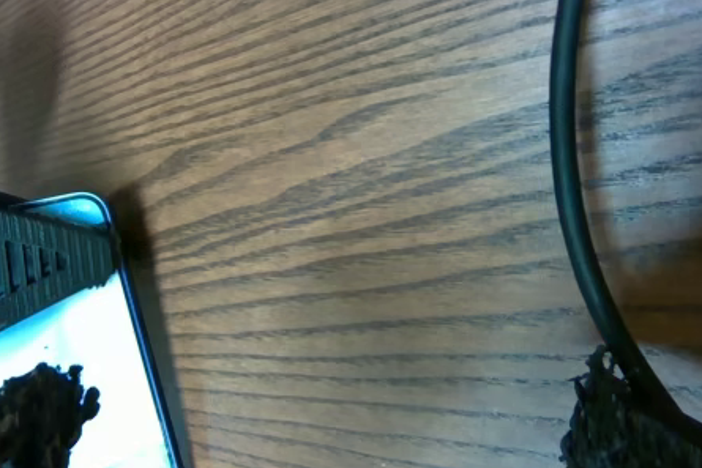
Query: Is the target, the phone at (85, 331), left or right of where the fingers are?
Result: My answer: left.
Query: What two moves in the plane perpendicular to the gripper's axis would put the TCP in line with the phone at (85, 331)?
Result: You'd move 10.5 cm left and 6.7 cm down.
